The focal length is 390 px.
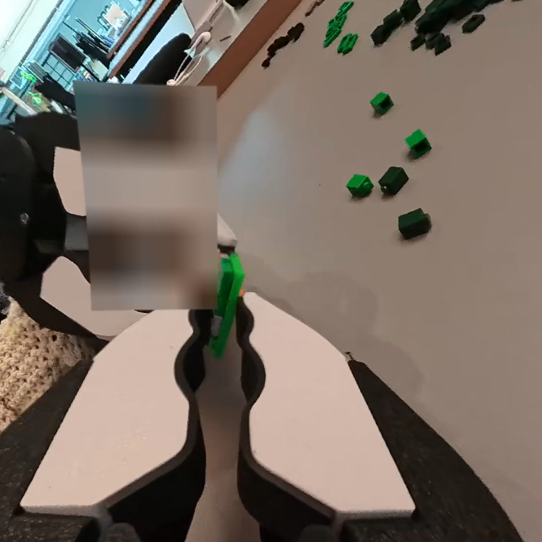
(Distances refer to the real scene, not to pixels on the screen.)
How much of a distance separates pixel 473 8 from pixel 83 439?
30.2 centimetres

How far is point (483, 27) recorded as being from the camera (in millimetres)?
247

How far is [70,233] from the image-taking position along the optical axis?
192mm

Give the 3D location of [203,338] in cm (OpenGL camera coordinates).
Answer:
(-2.2, -2.2, -12.1)

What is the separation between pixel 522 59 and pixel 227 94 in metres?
0.375

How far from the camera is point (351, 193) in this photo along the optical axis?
22.8 centimetres

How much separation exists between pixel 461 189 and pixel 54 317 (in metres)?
0.194

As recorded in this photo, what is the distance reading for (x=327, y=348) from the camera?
0.327 feet

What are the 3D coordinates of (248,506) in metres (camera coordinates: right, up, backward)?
(-0.005, -0.047, -0.071)

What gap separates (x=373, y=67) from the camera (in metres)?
0.303

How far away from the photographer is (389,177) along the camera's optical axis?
0.207 metres

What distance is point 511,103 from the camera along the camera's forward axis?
197 mm

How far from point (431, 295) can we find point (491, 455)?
0.063 metres

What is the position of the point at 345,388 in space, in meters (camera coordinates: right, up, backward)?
(0.016, -0.027, -0.087)

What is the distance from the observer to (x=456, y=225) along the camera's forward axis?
17.5cm

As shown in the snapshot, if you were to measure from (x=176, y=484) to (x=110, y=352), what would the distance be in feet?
0.131

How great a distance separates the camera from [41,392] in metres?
0.301
